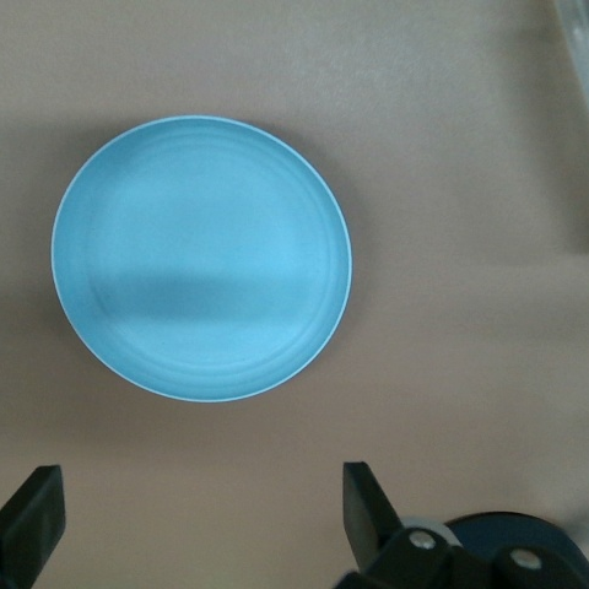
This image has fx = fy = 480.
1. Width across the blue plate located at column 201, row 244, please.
Approx. 20.1 cm.
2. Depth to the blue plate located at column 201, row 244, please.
Approx. 33.1 cm.
